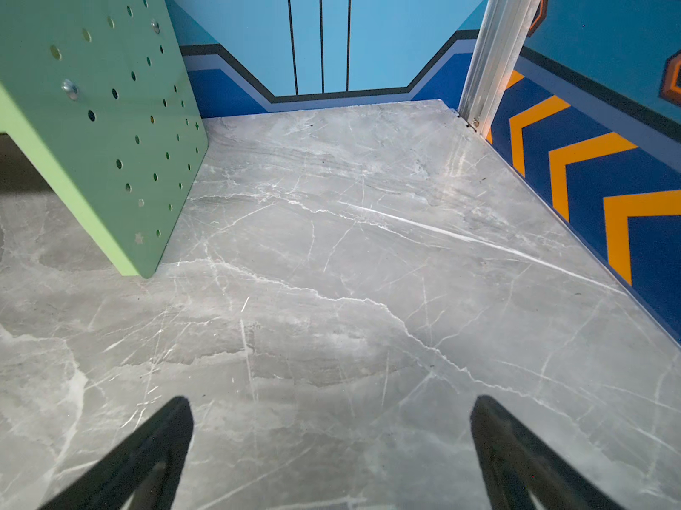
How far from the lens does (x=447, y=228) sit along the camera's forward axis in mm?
258

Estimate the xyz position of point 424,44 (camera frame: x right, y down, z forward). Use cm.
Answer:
(11.4, -26.8, 38.6)

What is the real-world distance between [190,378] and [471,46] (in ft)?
1.616

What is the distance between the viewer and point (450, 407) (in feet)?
0.550

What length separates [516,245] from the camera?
247 millimetres

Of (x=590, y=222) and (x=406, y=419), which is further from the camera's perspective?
(x=590, y=222)

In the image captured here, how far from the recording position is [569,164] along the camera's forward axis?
32.4 centimetres

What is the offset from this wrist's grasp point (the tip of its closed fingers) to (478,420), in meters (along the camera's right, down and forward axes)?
(0.048, 0.001, -0.001)

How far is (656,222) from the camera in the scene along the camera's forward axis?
25.4cm

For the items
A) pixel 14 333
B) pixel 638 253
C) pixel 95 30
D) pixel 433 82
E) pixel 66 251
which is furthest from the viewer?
pixel 433 82

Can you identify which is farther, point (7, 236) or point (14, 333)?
point (7, 236)

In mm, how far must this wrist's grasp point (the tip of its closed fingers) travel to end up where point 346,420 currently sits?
77

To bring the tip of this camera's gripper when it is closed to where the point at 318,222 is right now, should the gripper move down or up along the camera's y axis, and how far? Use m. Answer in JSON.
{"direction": "up", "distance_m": 0.076}

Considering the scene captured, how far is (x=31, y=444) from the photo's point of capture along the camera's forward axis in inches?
5.88

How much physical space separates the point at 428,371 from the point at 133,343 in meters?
0.191

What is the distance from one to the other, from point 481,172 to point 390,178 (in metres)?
0.101

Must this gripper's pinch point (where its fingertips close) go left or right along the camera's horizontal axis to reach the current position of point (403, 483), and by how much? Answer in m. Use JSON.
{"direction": "right", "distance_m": 0.035}

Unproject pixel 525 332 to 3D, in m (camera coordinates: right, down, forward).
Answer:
(0.123, 0.048, 0.198)

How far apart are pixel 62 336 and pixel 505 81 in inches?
21.23

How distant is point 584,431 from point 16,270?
403 mm

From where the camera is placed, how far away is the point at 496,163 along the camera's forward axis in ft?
1.065

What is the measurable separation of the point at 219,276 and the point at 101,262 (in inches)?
3.99

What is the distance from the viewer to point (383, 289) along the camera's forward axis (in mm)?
216

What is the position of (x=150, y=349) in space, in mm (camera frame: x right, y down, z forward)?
(-124, 57, 183)

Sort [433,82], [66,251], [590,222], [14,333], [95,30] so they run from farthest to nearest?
[433,82]
[590,222]
[66,251]
[14,333]
[95,30]

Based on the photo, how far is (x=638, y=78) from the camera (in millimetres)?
255
